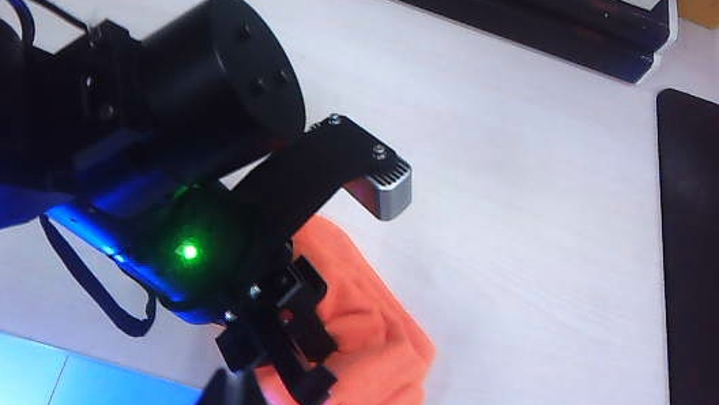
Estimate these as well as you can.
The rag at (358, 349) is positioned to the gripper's right.
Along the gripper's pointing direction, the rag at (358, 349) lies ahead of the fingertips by 16.2 centimeters.
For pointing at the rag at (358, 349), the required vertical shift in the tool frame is down.
